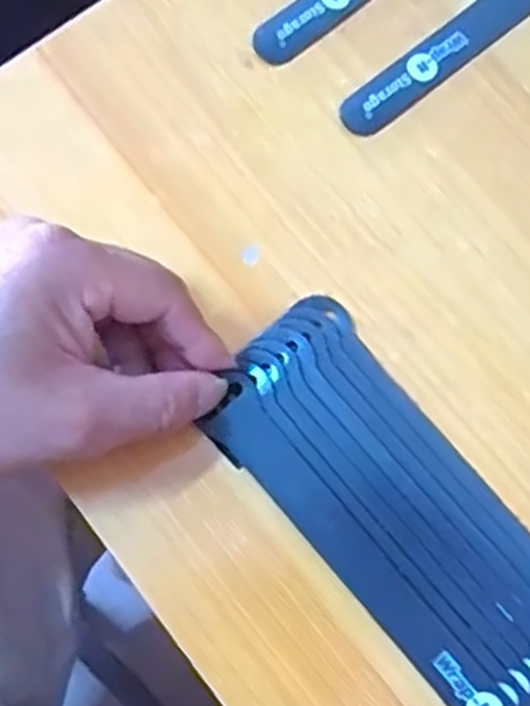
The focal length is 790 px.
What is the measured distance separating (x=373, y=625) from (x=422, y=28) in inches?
9.84

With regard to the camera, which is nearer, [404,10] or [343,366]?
[343,366]

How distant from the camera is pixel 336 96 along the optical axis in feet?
1.116

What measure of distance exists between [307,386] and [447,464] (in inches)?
2.43

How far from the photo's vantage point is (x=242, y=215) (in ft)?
1.078

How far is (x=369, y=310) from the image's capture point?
0.316 m

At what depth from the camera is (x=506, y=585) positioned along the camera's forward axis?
0.287 meters

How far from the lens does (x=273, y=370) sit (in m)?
0.307

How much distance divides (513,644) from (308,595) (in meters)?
0.077

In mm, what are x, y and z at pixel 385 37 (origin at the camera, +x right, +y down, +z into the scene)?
(53, -137, 346)

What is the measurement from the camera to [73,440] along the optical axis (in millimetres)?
257

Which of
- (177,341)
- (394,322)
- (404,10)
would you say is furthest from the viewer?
(404,10)

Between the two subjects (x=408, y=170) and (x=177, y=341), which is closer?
(x=177, y=341)

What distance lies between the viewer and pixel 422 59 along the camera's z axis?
342 mm

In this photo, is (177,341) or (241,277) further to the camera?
(241,277)

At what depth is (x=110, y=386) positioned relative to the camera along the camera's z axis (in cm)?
26.5

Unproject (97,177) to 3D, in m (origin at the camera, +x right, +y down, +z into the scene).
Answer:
(-0.069, -0.073, 0.337)

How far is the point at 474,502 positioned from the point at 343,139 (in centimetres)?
15.9

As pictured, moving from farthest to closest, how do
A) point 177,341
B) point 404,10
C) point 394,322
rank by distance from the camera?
point 404,10 > point 394,322 > point 177,341

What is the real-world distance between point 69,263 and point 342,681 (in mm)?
173

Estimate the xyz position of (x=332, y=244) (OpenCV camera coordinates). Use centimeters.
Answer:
(2.8, -4.4, 32.3)

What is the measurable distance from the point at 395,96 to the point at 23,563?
27.4cm

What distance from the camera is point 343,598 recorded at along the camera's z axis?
0.950ft
